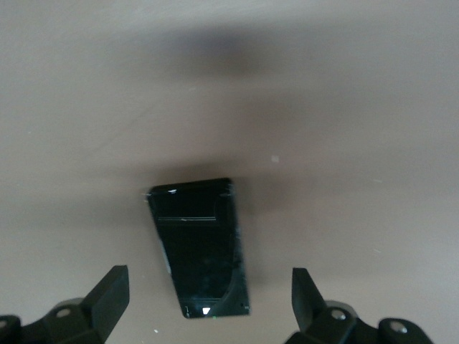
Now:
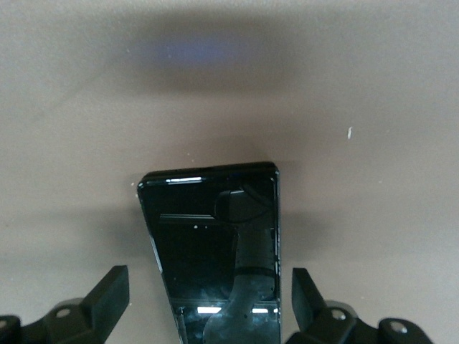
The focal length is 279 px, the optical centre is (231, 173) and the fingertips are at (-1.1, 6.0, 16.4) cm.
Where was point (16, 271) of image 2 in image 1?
[66, 255]
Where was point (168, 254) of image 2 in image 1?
[174, 250]
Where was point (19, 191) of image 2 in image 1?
[71, 201]
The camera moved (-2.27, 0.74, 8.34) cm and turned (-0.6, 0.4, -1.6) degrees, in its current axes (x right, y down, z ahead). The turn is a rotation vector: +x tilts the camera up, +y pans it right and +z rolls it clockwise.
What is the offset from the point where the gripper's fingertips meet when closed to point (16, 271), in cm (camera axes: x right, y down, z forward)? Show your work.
Match in image 1: (66, 255)
Lens distortion: small
With the camera's turn undone = (66, 255) rotated by (0.6, -0.4, 1.6) degrees = (62, 248)
Disparity in x = 62 - 16 = 46 px
Pixels from centre = 62 - 231 = -169 px
Depth = (focal length × move right - pixels from centre × move ahead) / disparity = (279 × (-2.27) - (-169) × 8.34) / 46 = (-633.33 - (-1409.46)) / 46 = 776.13 / 46 = 16.9 cm
Right of the camera ≈ -13.2 cm
Down from the camera ≈ 6.1 cm
Offset = (right, down, depth) - fingertips = (-13.2, 6.1, 16.9) - (-1.1, 6.0, 16.4) = (-12.1, 0.1, 0.5) cm
Would the fingertips close on that exact spot? no
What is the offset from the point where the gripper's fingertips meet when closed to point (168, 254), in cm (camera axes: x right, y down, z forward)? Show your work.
Match in image 1: (174, 250)
Lens distortion: small
With the camera's turn undone = (174, 250) rotated by (0.6, -0.4, 1.6) degrees = (170, 245)
Disparity in y = 245 - 254 = -9 px, too small to triangulate
Depth ≈ 15.7 cm
Right of the camera = (x - centre x) × depth / focal length = (168 - 231) × 15.7 / 279 = -3.5 cm
Down from the camera = (y - centre y) × depth / focal length = (254 - 173) × 15.7 / 279 = 4.6 cm
Offset = (right, down, depth) - fingertips = (-3.5, 4.6, 15.7) - (-1.1, 6.0, 16.4) = (-2.4, -1.4, -0.7) cm
Would the fingertips close on that exact spot? maybe
